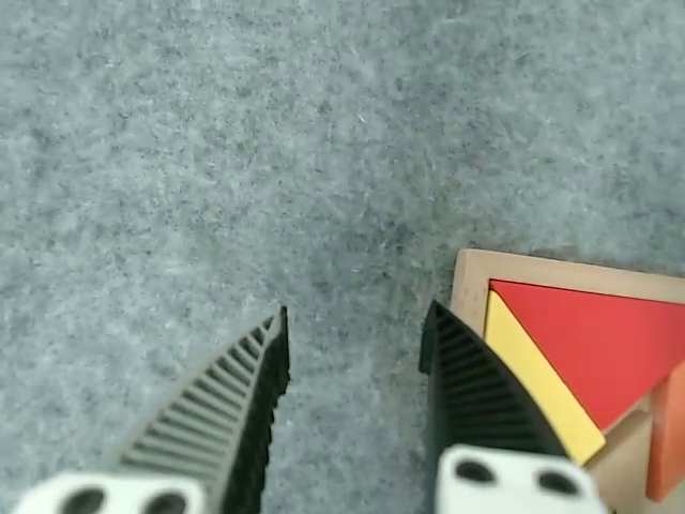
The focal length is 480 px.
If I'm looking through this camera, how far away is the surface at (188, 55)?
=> The range from the camera to the surface at (188, 55) is 16.0 cm.
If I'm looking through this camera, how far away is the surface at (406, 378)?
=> The range from the camera to the surface at (406, 378) is 16.1 cm.
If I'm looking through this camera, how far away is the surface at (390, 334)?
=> The range from the camera to the surface at (390, 334) is 16.1 cm.
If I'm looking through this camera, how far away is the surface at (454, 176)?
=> The range from the camera to the surface at (454, 176) is 16.5 cm.
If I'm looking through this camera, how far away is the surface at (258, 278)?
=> The range from the camera to the surface at (258, 278) is 15.9 cm.
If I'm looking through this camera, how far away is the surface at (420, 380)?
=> The range from the camera to the surface at (420, 380) is 16.1 cm.
